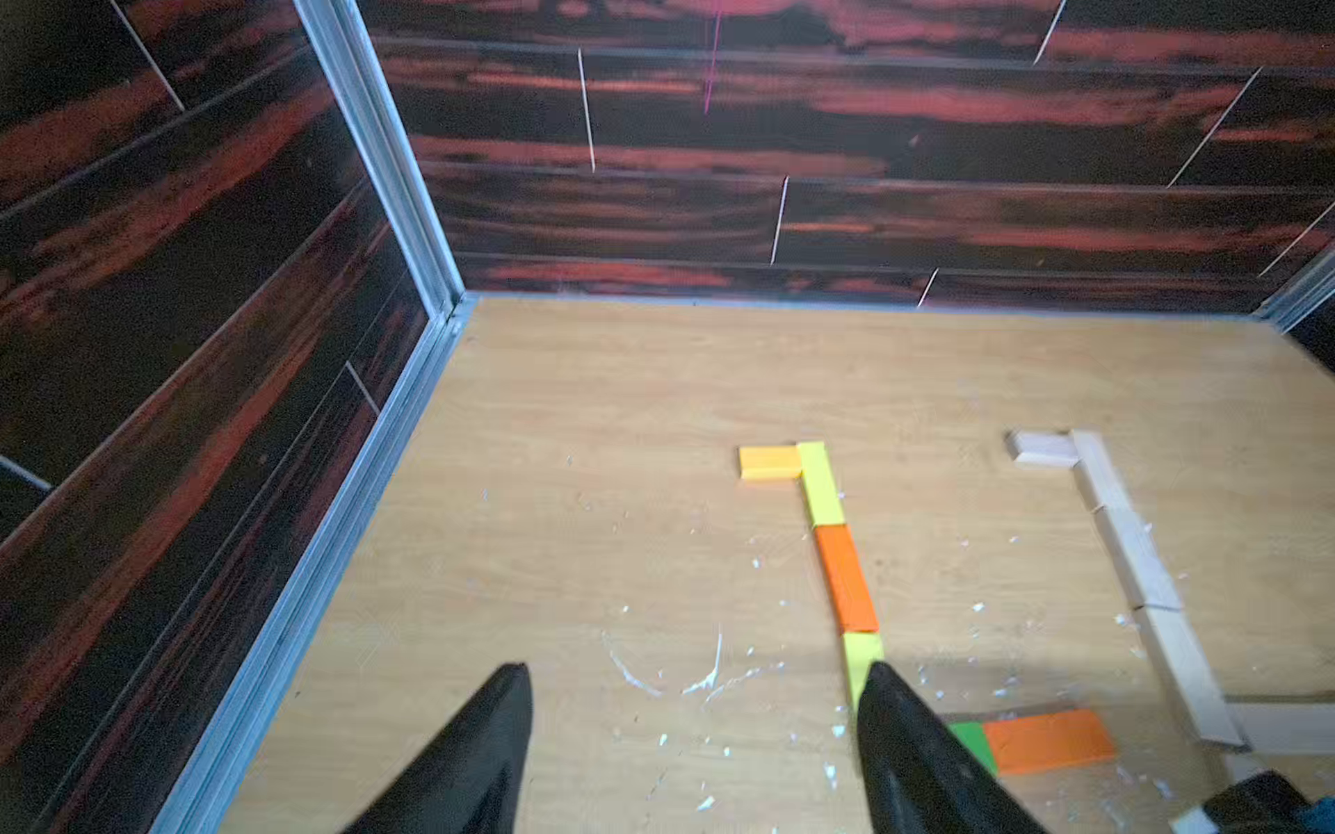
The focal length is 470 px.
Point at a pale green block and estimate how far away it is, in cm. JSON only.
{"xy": [818, 476], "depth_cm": 45.6}
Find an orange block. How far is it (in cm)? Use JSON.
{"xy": [855, 609], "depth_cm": 37.7}
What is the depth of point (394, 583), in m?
0.396
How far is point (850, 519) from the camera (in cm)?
44.1
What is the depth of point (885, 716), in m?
0.081
